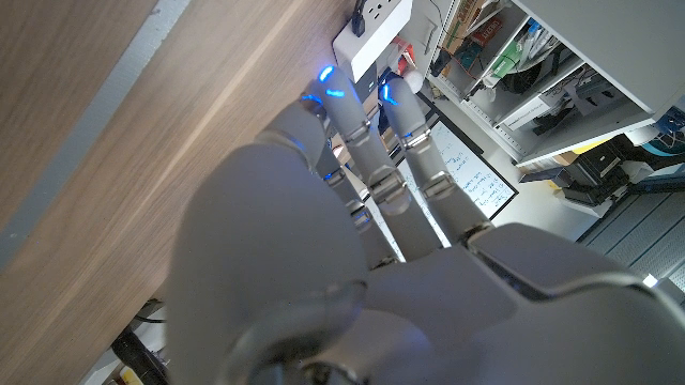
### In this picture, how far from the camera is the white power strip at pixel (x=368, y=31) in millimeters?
367 mm

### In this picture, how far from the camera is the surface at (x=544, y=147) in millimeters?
1646 mm

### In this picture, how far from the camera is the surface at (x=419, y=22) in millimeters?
1507 mm

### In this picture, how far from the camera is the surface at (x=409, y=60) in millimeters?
1410 mm

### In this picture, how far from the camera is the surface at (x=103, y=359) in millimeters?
570 mm

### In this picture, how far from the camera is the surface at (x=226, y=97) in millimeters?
297 mm

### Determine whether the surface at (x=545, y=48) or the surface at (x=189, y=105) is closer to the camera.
The surface at (x=189, y=105)

